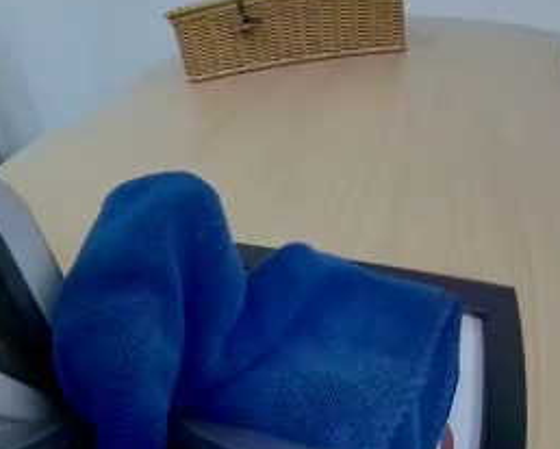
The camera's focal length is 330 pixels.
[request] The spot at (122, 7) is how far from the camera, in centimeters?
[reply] 84.0 cm
